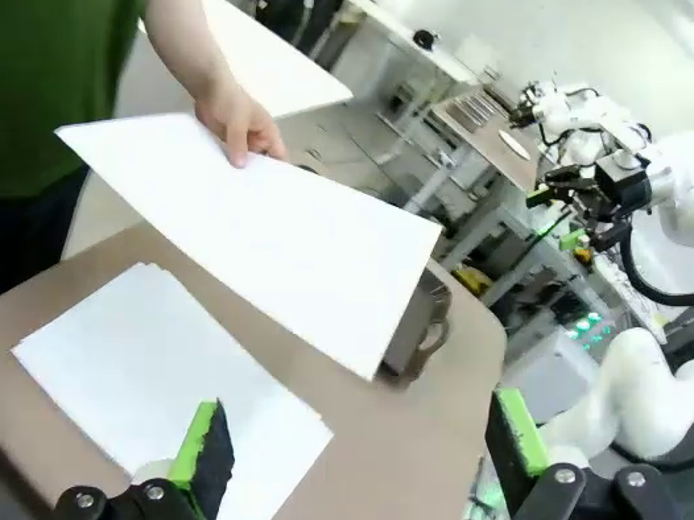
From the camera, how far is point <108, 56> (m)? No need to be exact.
Around 0.48m.
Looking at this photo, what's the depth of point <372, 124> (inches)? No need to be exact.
It's roughly 142in from the lens.
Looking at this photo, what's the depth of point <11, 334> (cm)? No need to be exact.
The depth is 40cm.
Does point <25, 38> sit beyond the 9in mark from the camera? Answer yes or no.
yes
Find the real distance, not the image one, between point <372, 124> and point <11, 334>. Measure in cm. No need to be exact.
Best guess: 344cm.
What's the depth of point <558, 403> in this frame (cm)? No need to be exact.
Depth: 209cm.
